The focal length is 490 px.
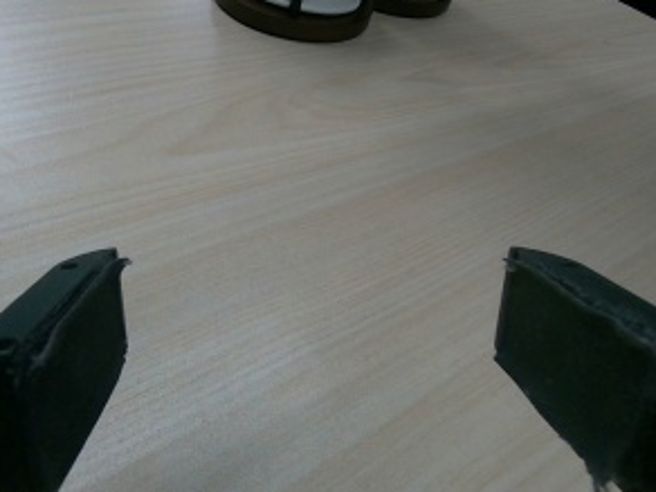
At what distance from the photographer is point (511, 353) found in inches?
3.83

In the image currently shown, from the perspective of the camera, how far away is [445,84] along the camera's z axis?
30.4 centimetres

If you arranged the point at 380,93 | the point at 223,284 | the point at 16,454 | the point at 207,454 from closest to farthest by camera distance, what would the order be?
the point at 16,454, the point at 207,454, the point at 223,284, the point at 380,93

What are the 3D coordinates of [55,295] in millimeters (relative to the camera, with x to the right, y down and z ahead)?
(-42, 8, 71)

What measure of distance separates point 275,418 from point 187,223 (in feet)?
0.256

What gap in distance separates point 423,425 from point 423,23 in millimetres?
303

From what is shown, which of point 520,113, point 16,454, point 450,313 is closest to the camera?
point 16,454

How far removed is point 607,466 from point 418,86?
9.94 inches

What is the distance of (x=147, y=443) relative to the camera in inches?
4.80

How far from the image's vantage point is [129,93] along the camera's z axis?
217mm

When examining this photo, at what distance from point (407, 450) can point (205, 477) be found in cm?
5.7

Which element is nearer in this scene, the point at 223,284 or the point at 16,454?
the point at 16,454

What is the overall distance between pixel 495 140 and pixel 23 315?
0.256 m

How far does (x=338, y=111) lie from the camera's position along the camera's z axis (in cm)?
25.2

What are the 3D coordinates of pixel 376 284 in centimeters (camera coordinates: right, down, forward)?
(1.7, 1.4, 18.1)

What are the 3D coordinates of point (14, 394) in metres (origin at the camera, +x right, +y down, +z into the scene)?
(-0.040, 0.019, 0.058)

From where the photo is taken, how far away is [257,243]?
7.02 inches

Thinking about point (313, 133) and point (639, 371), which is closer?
point (639, 371)

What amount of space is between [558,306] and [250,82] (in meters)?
0.206

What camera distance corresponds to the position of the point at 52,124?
0.624ft

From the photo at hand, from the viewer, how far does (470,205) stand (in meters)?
0.229

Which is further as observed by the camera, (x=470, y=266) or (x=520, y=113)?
(x=520, y=113)

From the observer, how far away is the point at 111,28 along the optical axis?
25.0 cm
